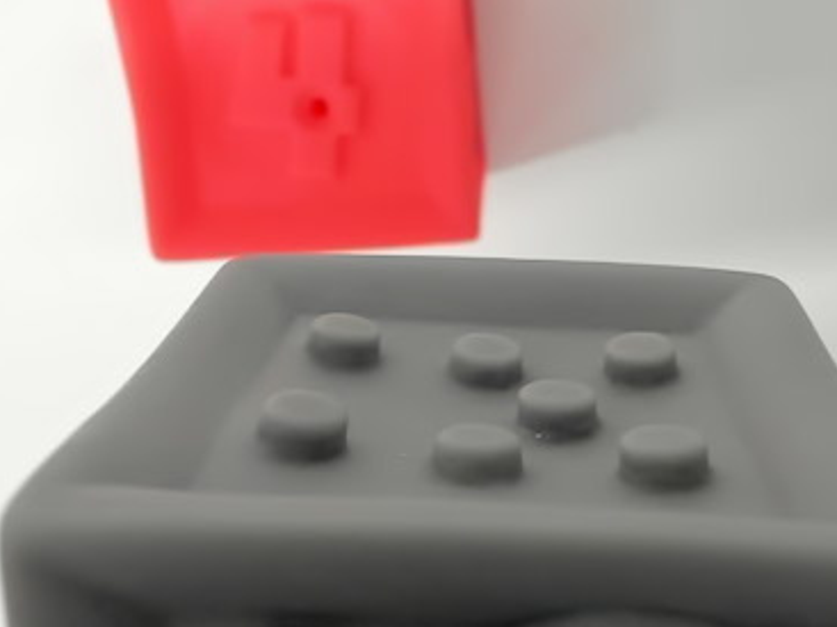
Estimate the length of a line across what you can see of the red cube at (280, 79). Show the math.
Actual span ≈ 5.5 cm
Opposite edges: (131, 91), (472, 64)
Span in pixels = sqrt((472 - 131)^2 + (91 - 64)^2) = 342 px
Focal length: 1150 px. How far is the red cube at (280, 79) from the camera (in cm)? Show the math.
Distance from the camera = focal length * actual span / span in pixels = 1150 * 5.5 / 342 = 18.5 cm
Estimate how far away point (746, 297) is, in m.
0.107
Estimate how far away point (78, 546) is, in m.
0.068
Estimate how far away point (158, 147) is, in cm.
18.7
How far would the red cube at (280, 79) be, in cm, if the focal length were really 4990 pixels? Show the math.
Distance from the camera = focal length * actual span / span in pixels = 4990 * 5.5 / 342 = 80.2 cm
